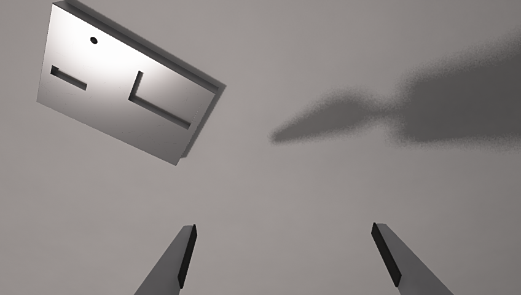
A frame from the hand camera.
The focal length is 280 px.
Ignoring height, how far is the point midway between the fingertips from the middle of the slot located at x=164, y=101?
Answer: 9 centimetres
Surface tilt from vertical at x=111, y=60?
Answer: 90°
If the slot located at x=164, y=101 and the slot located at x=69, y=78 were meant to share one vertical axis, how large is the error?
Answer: 6 centimetres
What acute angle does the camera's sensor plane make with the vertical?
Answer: 56°
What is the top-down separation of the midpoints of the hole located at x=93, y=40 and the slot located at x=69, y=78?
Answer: 3 centimetres
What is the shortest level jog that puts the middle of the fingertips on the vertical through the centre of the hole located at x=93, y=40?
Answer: 15 centimetres
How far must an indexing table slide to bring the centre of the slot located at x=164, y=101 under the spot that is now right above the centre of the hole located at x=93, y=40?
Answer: 5 centimetres
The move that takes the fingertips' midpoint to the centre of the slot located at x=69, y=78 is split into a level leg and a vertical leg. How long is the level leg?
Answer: 16 centimetres
